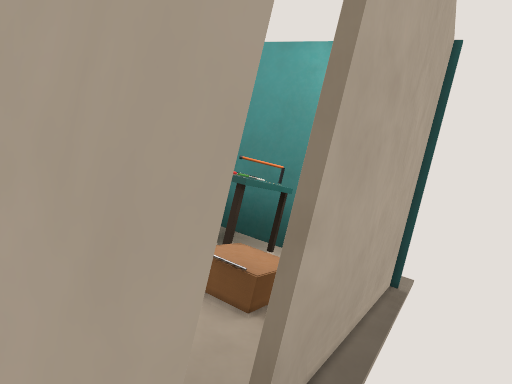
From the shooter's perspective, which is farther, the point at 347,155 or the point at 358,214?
the point at 358,214

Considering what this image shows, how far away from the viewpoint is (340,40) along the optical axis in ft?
3.11

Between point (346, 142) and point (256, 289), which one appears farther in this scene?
point (256, 289)

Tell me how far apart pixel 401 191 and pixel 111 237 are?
2566 millimetres

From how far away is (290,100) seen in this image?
415.7cm

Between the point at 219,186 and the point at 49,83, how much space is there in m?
0.20

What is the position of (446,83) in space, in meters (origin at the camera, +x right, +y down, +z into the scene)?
(1.930, -1.099, 3.294)

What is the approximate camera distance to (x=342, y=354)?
1659 mm

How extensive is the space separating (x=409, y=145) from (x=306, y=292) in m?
1.67

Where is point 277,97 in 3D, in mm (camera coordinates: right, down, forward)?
(281, -1237, 4256)

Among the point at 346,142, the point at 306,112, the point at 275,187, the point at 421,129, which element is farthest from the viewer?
the point at 306,112

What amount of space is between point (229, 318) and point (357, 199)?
3.125ft

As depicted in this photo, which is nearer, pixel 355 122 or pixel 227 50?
pixel 227 50

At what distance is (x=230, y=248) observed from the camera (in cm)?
236.3

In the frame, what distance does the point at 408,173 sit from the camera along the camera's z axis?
260.5 cm

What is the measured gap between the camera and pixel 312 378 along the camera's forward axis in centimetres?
138.2

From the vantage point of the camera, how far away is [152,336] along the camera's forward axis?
0.21 meters

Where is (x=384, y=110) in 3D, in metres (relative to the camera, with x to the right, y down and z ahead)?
(0.556, -0.352, 1.406)

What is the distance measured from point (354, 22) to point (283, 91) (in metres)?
3.39

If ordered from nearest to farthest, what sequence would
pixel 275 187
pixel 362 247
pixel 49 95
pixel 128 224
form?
1. pixel 128 224
2. pixel 49 95
3. pixel 362 247
4. pixel 275 187

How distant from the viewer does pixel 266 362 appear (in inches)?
38.53

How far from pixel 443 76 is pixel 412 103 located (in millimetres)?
1624

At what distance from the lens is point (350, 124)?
104.8cm
